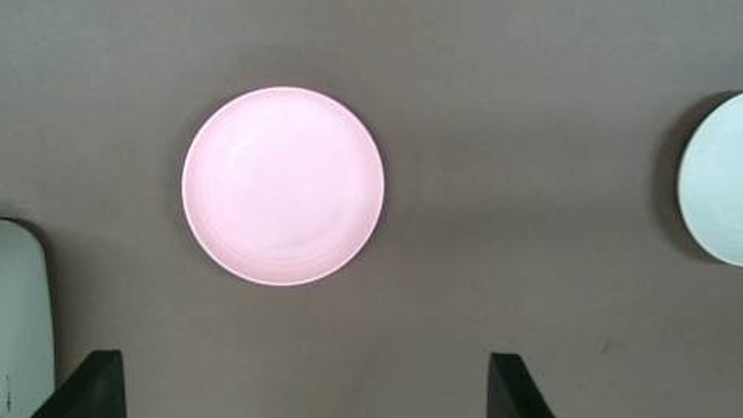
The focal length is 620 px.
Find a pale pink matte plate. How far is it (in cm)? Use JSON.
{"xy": [284, 185], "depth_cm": 63.6}
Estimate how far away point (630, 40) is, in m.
0.66
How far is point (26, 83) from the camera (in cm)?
59.9
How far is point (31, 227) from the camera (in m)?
0.62
